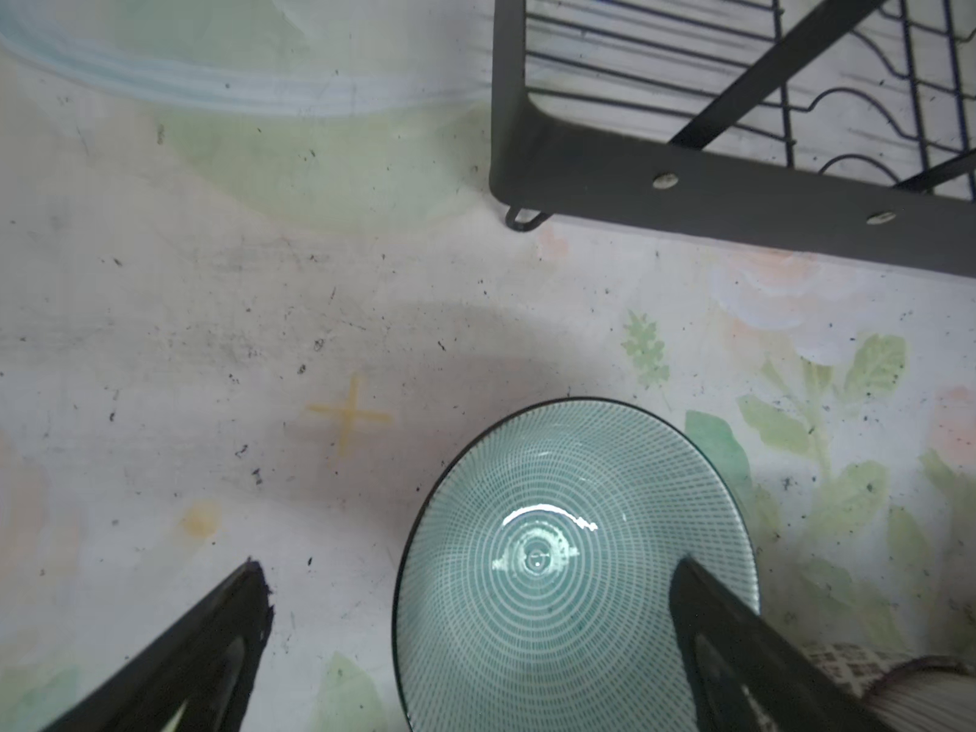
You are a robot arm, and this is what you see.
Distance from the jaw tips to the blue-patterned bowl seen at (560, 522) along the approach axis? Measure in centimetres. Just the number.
5.6

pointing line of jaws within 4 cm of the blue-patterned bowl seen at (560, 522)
No

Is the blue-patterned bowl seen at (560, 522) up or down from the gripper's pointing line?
down

